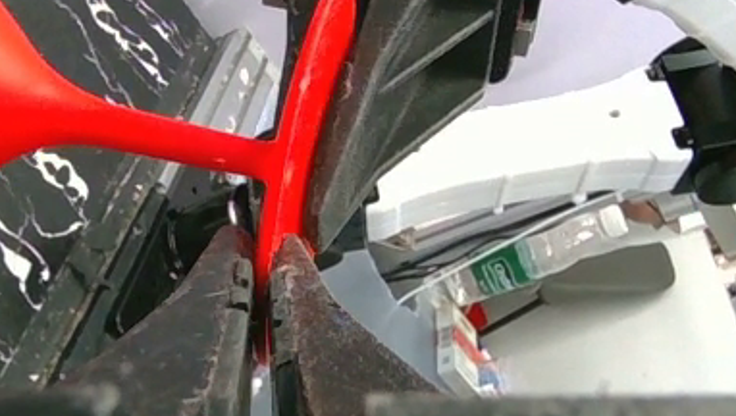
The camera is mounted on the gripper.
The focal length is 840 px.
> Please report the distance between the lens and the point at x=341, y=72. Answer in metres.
The camera is 0.179 metres from the point at x=341, y=72.
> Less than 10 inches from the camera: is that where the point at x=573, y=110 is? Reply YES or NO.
NO
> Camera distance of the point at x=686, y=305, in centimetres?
300.3 centimetres from the camera.
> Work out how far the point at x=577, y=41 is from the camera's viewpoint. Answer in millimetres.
It's about 771 millimetres away.
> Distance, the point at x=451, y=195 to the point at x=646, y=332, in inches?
About 104.4 inches.
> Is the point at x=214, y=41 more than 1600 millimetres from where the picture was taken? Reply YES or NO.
NO
